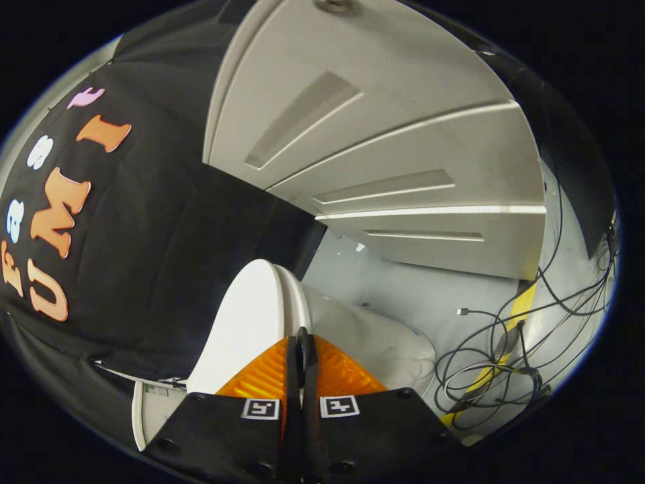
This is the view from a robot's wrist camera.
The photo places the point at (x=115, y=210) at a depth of 524 mm.
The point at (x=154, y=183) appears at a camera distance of 603 mm.
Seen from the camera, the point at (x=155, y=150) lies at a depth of 574 mm.
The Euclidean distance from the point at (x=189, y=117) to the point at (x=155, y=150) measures 206 mm.
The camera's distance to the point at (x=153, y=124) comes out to 535 mm.
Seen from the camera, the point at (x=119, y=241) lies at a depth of 553 mm.
